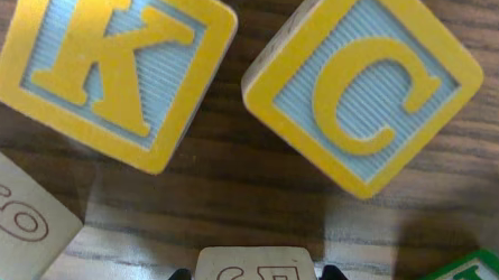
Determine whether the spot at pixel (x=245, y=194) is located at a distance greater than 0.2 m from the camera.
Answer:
no
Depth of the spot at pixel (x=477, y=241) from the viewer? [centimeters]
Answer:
Close to 10.2 cm.
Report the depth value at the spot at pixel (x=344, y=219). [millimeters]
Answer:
Around 98 mm.
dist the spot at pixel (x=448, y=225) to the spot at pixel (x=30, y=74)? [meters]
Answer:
Roughly 0.105 m.
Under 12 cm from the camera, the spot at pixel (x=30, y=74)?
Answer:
yes
